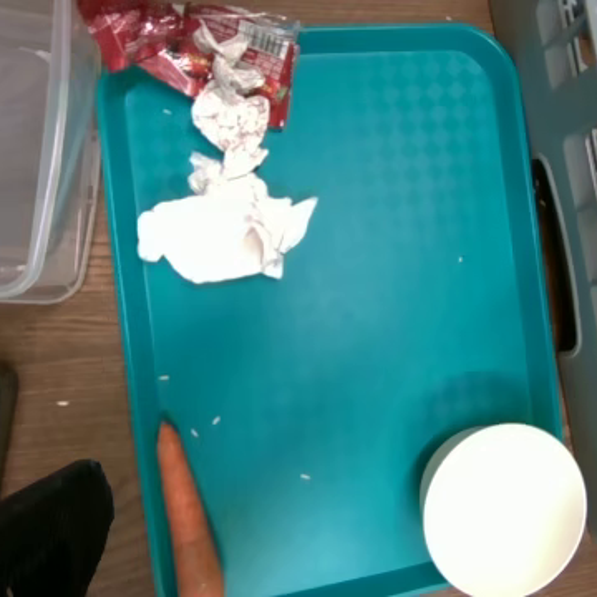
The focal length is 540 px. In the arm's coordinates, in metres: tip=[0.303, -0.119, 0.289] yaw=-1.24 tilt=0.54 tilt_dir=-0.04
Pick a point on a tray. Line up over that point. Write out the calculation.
Tray: at (317, 372)
Going straight down, the gripper lands at: (279, 364)
Gap right in the picture ≈ 0.027 m
Gap up in the picture ≈ -0.006 m
Picture right, in the arm's axes = (cos(yaw), sin(yaw)) = (cos(-1.24), sin(-1.24)) = (0.325, -0.946)
Picture up, in the arm's axes = (-sin(yaw), cos(yaw)) = (0.946, 0.325)
Move = gap right * picture right + gap up * picture up = 0.027 * (0.325, -0.946) + (-0.006) * (0.946, 0.325) = (0.003, -0.027) m
New position = tip + move = (0.303, -0.119) + (0.003, -0.027) = (0.306, -0.146) m
Distance to move = sqrt(0.003^2 + (-0.027)^2) = 0.027 m
Lined up already (within 0.02 m)? 0.027 >= 0.02, so no
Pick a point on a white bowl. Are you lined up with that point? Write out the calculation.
White bowl: at (504, 496)
Going straight down, the gripper lands at: (279, 364)
Gap right in the picture ≈ 0.149 m
Gap up in the picture ≈ -0.087 m
Picture right, in the arm's axes = (cos(yaw), sin(yaw)) = (cos(-1.24), sin(-1.24)) = (0.325, -0.946)
Picture up, in the arm's axes = (-sin(yaw), cos(yaw)) = (0.946, 0.325)
Move = gap right * picture right + gap up * picture up = 0.149 * (0.325, -0.946) + (-0.087) * (0.946, 0.325) = (-0.034, -0.169) m
New position = tip + move = (0.303, -0.119) + (-0.034, -0.169) = (0.269, -0.288) m
Distance to move = sqrt((-0.034)^2 + (-0.169)^2) = 0.172 m
Lined up (within 0.02 m)? 0.172 >= 0.02, so no
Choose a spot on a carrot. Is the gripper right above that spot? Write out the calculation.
Carrot: at (191, 516)
Going straight down, the gripper lands at: (279, 364)
Gap right in the picture ≈ -0.057 m
Gap up in the picture ≈ -0.098 m
Picture right, in the arm's axes = (cos(yaw), sin(yaw)) = (cos(-1.24), sin(-1.24)) = (0.325, -0.946)
Picture up, in the arm's axes = (-sin(yaw), cos(yaw)) = (0.946, 0.325)
Move = gap right * picture right + gap up * picture up = -0.057 * (0.325, -0.946) + (-0.098) * (0.946, 0.325) = (-0.111, 0.022) m
New position = tip + move = (0.303, -0.119) + (-0.111, 0.022) = (0.192, -0.097) m
Distance to move = sqrt((-0.111)^2 + 0.022^2) = 0.113 m
Lined up (within 0.02 m)? 0.113 >= 0.02, so no
